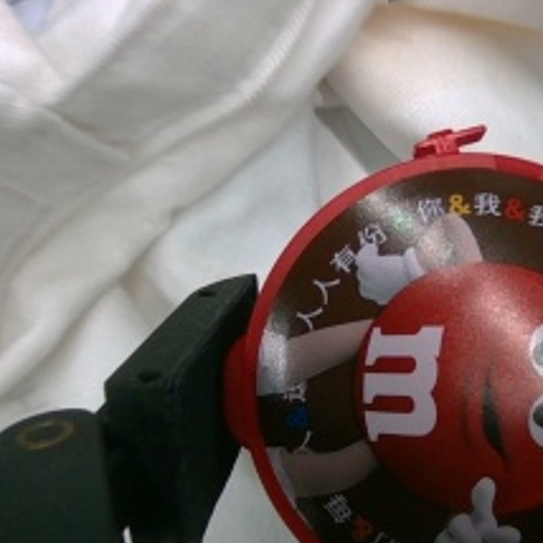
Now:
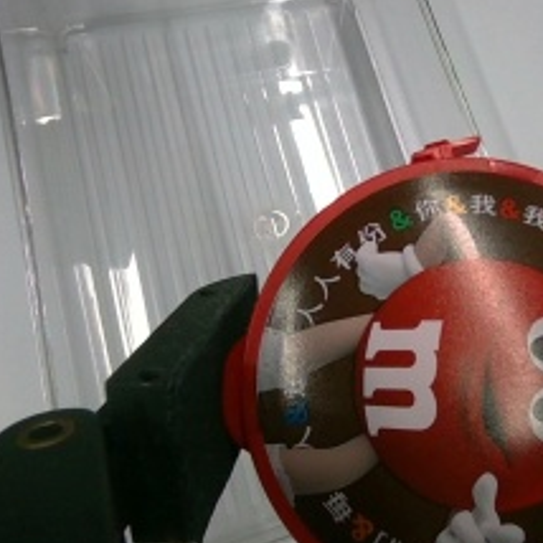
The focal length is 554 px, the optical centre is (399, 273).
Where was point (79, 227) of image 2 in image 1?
out of view
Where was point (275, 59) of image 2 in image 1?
out of view
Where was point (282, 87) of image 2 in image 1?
out of view
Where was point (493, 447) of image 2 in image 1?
moved
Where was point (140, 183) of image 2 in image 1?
out of view
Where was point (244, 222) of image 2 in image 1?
out of view
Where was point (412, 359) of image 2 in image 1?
moved
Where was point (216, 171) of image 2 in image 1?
out of view
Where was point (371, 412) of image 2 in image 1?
moved
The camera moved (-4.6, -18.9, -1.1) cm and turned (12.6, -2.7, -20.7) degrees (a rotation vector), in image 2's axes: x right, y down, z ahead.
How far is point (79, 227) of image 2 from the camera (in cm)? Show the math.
Match in image 1: out of view, so can't triangulate
Estimated depth ≈ 24.4 cm
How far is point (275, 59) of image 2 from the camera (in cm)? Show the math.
Match in image 1: out of view, so can't triangulate
Estimated depth ≈ 28.6 cm
